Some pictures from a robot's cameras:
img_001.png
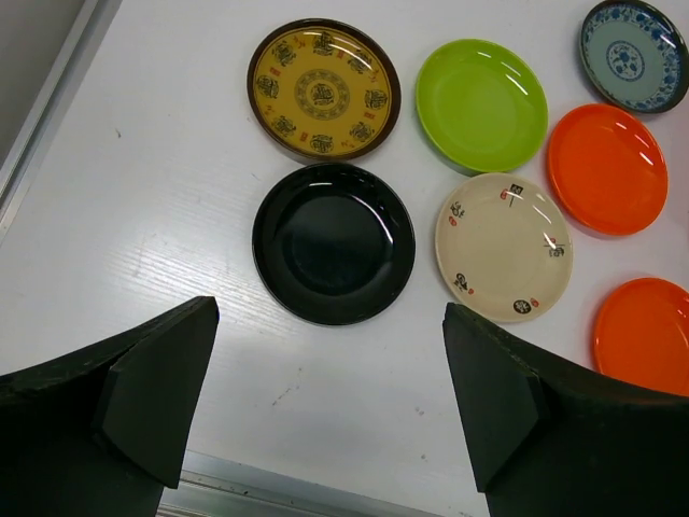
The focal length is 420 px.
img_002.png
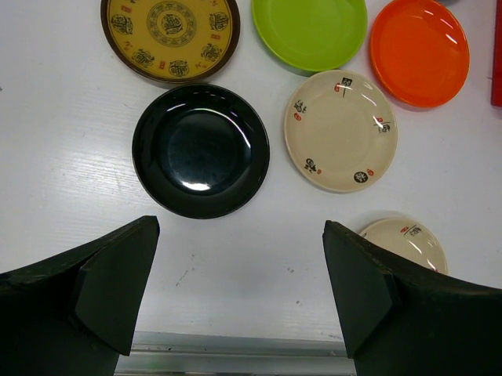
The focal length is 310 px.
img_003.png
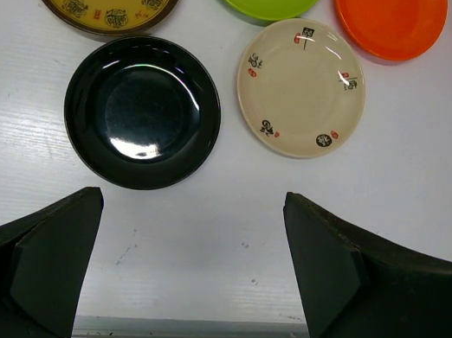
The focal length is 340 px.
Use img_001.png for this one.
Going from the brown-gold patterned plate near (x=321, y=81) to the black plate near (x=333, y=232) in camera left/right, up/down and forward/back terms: 0.5 inches to the right, 6.0 inches down and 0.9 inches back.
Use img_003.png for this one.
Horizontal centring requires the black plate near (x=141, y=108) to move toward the right.
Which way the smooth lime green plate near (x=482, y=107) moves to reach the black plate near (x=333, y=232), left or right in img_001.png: left.
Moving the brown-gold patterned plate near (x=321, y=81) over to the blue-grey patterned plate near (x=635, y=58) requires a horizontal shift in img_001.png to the right.
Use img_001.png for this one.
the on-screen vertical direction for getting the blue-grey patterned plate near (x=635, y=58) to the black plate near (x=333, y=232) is down
